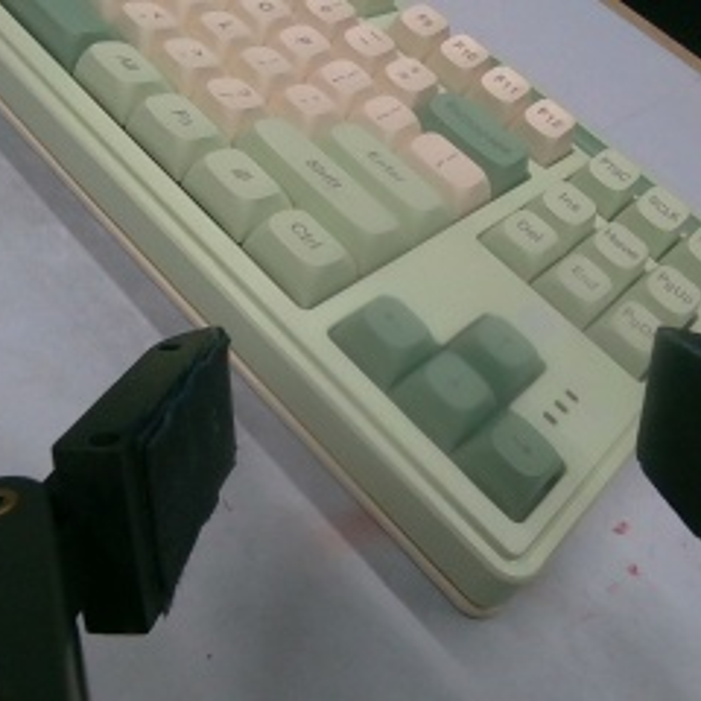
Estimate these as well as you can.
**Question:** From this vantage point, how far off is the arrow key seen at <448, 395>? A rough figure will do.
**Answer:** approximately 13 cm

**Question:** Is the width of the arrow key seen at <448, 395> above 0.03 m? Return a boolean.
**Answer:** false

